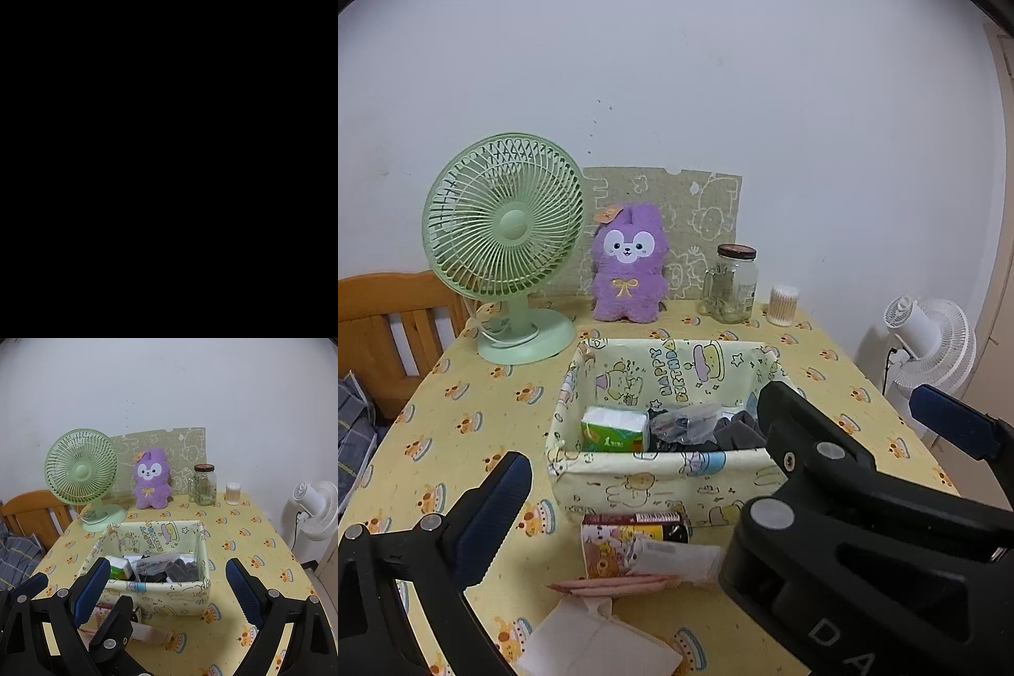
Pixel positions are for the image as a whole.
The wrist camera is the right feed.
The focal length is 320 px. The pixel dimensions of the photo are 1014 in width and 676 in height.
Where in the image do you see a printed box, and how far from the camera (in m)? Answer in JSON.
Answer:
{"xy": [633, 536], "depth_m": 0.186}

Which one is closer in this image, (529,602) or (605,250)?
(529,602)

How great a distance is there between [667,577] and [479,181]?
0.417 meters

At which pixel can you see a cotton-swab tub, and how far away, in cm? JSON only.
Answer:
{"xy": [784, 305], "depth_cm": 59.6}

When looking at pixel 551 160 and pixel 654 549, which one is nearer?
pixel 654 549

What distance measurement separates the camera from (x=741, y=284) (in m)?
0.573

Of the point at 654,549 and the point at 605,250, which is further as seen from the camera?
the point at 605,250

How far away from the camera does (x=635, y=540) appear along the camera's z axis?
0.172 metres

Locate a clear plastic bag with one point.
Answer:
[685, 421]

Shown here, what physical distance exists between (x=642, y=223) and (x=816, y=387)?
409 mm

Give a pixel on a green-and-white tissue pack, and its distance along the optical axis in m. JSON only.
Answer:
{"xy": [615, 430], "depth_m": 0.234}

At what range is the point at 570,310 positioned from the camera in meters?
0.599

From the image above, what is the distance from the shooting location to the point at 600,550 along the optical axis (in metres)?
0.180

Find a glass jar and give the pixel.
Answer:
(734, 284)

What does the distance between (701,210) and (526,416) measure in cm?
50.1

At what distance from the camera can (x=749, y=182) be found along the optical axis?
599 mm

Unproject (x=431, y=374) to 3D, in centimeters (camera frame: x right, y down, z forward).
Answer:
(-37.7, 5.0, 38.8)

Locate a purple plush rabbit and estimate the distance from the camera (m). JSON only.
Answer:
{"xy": [628, 271], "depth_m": 0.545}

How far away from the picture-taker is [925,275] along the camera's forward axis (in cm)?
75.6

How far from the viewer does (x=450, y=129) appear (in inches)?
16.94

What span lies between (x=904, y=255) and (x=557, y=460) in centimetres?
95.8

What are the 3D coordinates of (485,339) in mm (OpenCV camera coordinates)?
(-312, -2, 461)

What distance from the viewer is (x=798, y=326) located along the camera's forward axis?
62.1 cm
